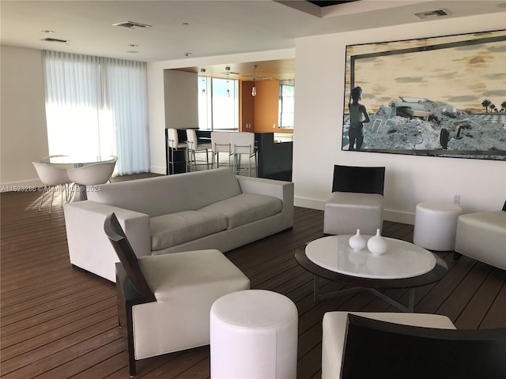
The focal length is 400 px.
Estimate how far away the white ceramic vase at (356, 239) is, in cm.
286.5
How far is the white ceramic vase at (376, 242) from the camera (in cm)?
277.3
